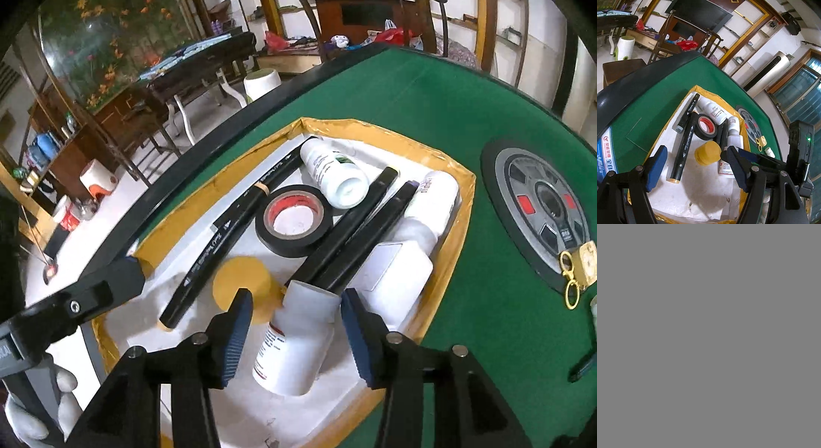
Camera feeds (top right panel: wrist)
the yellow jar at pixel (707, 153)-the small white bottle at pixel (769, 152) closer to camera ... the yellow jar
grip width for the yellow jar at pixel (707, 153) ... 5.0 centimetres
